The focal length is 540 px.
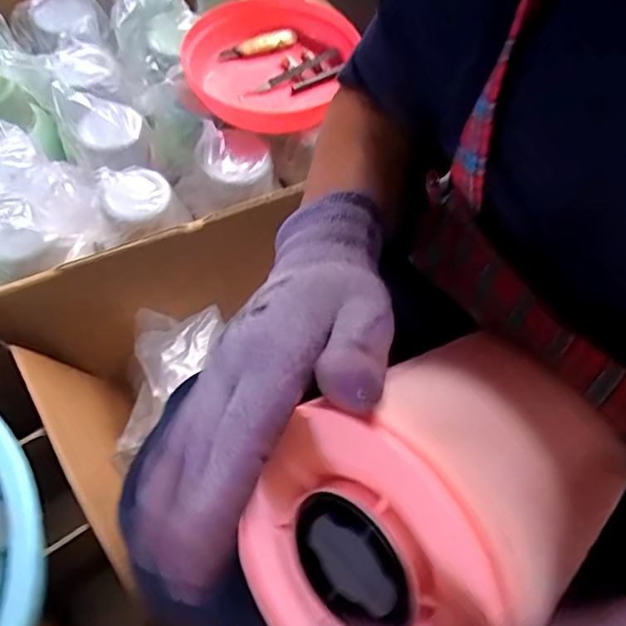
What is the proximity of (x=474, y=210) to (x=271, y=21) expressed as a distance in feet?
2.193

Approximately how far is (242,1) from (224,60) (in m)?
0.106

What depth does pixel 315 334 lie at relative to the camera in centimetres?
21.4

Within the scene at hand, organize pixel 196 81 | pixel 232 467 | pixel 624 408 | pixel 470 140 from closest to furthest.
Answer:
pixel 232 467, pixel 624 408, pixel 470 140, pixel 196 81

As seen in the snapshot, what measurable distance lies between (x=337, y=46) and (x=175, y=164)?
0.282 metres

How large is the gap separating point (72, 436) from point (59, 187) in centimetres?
27.9

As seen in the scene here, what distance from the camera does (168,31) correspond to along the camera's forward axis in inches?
31.28

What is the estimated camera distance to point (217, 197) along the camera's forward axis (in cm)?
70.0

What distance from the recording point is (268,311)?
224mm

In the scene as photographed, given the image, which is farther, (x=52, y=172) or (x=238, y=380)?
(x=52, y=172)

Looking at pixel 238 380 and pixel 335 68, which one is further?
pixel 335 68

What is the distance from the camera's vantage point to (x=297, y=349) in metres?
0.209

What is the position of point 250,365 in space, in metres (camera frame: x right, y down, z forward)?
(-0.025, 0.021, 0.211)

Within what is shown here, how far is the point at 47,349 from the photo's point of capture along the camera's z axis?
0.664 meters

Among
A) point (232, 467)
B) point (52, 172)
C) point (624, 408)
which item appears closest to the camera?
point (232, 467)

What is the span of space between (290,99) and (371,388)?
2.074 ft

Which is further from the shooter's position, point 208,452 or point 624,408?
point 624,408

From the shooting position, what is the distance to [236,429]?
0.199 meters

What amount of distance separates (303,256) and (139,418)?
50.0 centimetres

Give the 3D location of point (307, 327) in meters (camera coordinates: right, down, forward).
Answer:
(-0.002, 0.006, 0.213)

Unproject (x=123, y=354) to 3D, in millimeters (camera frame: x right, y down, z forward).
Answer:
(-260, 56, 739)

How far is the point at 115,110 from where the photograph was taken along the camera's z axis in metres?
0.719

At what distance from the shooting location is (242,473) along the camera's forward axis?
0.195m
